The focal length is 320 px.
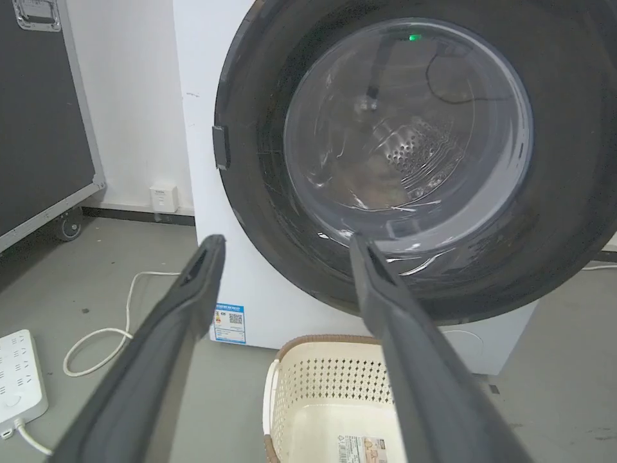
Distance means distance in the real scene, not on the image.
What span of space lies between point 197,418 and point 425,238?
20.78 inches

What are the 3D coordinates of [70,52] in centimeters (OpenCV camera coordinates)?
(-77.0, -58.0, 93.1)

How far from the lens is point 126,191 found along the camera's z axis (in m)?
1.206

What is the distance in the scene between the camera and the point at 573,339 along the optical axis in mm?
804

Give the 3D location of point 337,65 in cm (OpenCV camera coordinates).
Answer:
(4.0, -23.0, 43.1)

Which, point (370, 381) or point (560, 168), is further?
point (370, 381)

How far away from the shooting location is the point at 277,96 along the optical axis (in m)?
0.437

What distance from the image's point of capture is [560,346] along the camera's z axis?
2.570 ft

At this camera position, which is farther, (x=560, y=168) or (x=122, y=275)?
(x=122, y=275)

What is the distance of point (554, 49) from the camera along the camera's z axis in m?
0.353

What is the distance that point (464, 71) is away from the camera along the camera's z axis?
1.374 feet

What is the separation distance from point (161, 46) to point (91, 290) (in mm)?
784

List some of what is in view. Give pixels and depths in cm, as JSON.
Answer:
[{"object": "door", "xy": [582, 161], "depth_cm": 39.0}]

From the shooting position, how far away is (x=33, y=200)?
0.863 m

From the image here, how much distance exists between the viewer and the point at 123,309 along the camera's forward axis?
81.3cm

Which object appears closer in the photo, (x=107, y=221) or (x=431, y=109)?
(x=431, y=109)

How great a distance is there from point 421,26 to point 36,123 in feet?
3.429

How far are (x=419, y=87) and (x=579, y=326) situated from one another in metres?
0.827
